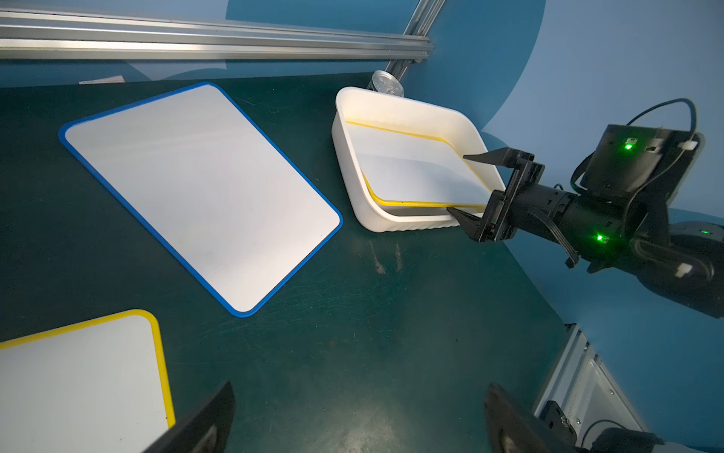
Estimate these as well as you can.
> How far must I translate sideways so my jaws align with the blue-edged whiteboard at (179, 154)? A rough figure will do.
It comes to 0.23 meters to the left.
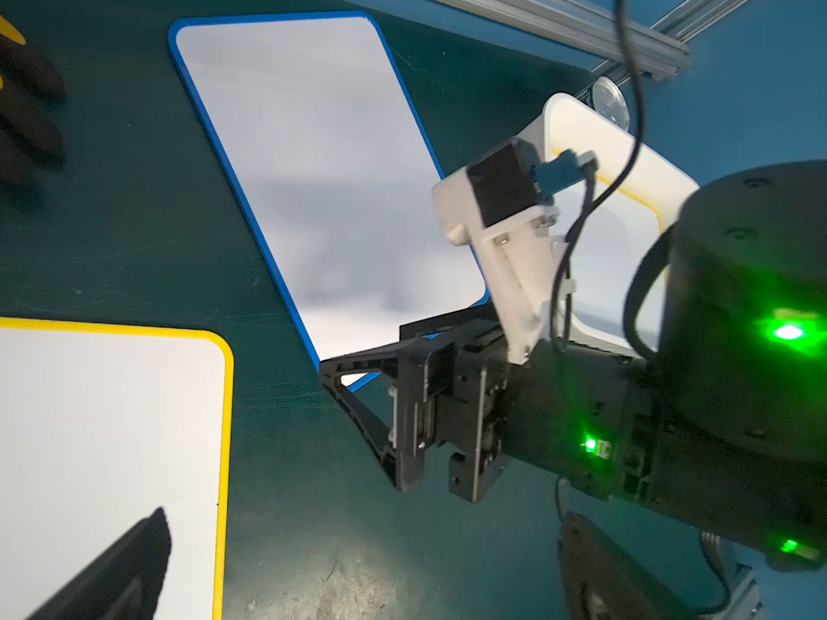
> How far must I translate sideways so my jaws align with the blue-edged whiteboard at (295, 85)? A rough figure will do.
It comes to 0.06 meters to the left.
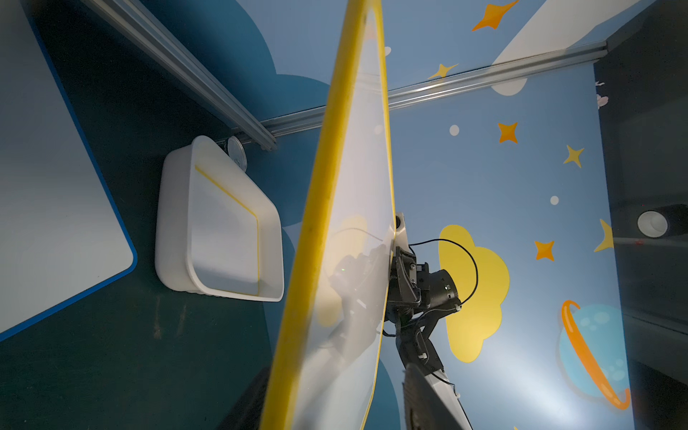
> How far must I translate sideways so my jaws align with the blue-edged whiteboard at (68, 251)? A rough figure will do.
It comes to 0.27 meters to the left.
